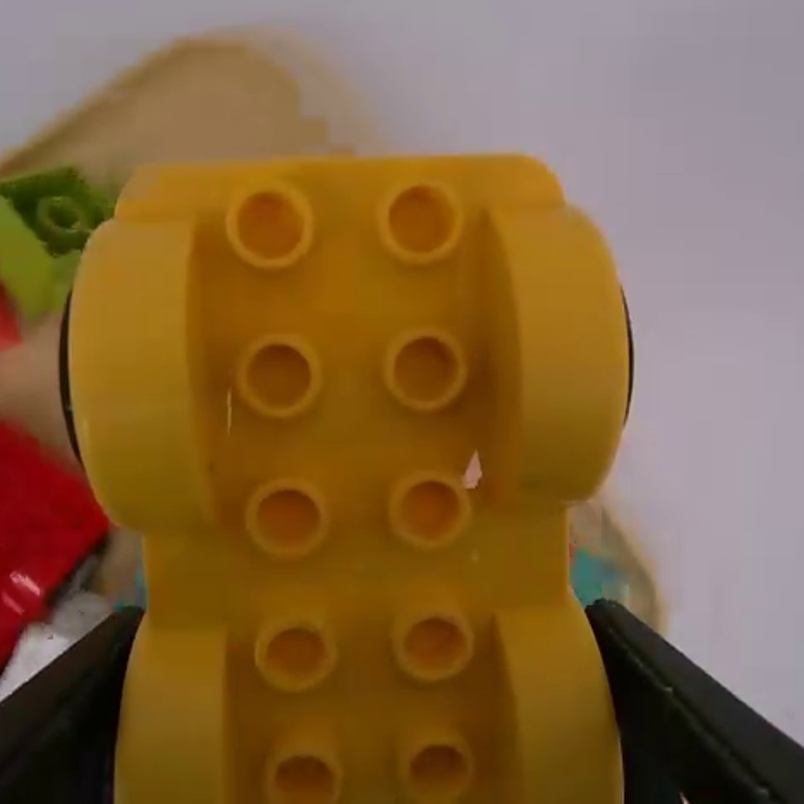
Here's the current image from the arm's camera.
### If the camera image were mistakenly flipped horizontally, would the green block seen at (36,220) appear to the left or right of the gripper?
Right

### If you push the green block seen at (36,220) sideways from its right side, as seen from the camera, does it move toward the gripper or away from the gripper?
Away from the gripper

